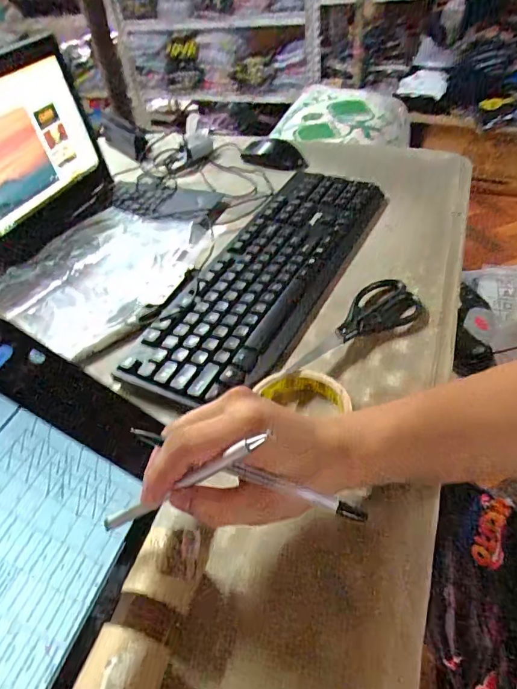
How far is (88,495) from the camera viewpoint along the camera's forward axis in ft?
0.940

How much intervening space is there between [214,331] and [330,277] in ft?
0.530

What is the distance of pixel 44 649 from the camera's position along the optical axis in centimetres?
23.7

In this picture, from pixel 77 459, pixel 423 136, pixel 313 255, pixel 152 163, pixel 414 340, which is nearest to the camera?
pixel 77 459

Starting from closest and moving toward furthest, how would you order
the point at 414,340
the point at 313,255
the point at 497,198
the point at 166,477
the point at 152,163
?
the point at 166,477
the point at 414,340
the point at 313,255
the point at 152,163
the point at 497,198

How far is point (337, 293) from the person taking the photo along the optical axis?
51.4 cm

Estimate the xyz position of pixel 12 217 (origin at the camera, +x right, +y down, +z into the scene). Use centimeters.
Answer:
(-34.2, -17.7, 62.6)

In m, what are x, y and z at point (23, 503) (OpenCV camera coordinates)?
(-0.138, 0.093, 0.264)

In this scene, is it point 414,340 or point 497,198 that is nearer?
point 414,340

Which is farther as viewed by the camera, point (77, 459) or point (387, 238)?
point (387, 238)

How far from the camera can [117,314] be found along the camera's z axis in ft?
1.630

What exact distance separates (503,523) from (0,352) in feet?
1.632

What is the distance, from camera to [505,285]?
1731 millimetres

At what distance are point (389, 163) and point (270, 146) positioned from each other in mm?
216

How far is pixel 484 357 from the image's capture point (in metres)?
1.393

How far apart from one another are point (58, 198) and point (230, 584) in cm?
62.2

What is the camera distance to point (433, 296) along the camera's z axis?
502 millimetres

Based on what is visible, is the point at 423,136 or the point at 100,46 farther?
the point at 423,136

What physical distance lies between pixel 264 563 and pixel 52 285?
0.396 meters

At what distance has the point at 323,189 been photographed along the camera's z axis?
0.644m

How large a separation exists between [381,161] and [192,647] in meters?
0.771

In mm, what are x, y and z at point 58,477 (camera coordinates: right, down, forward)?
(-125, 83, 282)

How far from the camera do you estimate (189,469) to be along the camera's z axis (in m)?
0.248
